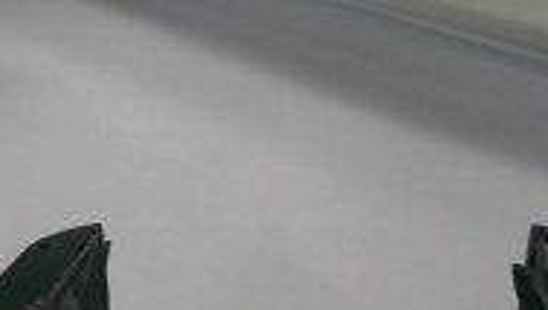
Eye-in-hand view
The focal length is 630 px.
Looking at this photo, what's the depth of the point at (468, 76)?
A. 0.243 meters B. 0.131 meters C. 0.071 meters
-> A
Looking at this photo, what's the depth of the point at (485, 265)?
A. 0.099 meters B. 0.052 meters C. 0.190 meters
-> C
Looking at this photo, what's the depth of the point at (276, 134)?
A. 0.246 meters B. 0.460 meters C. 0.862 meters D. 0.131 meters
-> A
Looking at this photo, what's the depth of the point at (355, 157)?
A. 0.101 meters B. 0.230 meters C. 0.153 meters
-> B
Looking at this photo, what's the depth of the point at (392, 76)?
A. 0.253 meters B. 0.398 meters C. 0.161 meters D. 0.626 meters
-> A
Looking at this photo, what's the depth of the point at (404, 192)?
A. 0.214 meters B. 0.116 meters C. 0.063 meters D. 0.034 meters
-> A
